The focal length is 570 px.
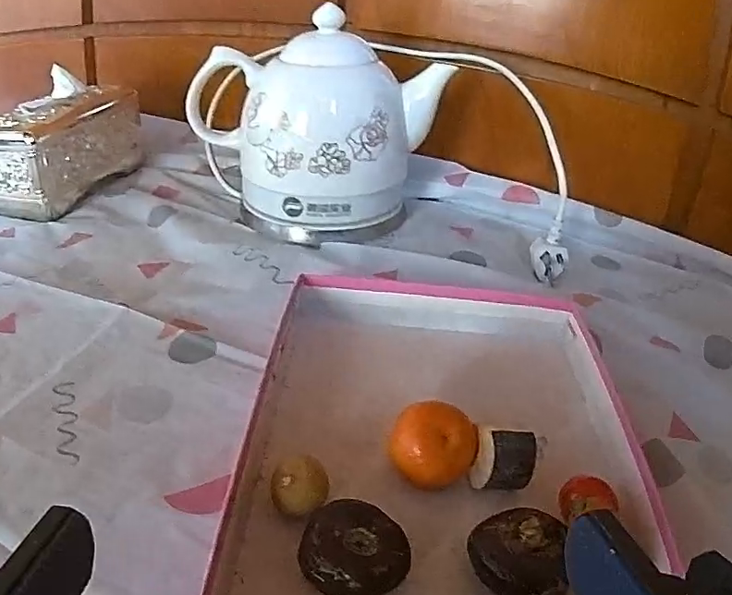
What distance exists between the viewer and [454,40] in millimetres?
527

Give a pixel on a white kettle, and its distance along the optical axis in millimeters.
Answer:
[323, 132], 428 millimeters

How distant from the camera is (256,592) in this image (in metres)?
0.199

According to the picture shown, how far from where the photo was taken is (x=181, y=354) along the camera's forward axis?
0.329 meters

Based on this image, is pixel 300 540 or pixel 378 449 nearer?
pixel 300 540

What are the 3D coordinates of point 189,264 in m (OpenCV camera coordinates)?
(-0.137, -0.027, 0.425)

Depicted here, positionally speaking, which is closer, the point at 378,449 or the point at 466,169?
the point at 378,449

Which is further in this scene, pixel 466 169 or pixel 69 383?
pixel 466 169

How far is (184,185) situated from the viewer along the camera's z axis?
55.8cm

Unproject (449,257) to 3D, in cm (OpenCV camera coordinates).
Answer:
(6.9, -3.3, 46.3)

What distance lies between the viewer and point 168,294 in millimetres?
388

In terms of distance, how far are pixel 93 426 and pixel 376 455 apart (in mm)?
150

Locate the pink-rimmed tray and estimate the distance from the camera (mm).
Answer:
(239, 485), 222 mm

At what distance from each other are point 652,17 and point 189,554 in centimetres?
56.3

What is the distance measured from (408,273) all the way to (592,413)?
6.75 inches

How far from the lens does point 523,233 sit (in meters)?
0.522

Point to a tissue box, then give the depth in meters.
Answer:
(54, 152), 0.472 meters

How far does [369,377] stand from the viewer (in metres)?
0.322

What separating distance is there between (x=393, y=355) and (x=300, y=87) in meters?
0.228

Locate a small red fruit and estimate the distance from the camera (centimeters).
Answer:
[588, 491], 22.9 centimeters

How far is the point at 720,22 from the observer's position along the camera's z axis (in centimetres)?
41.8
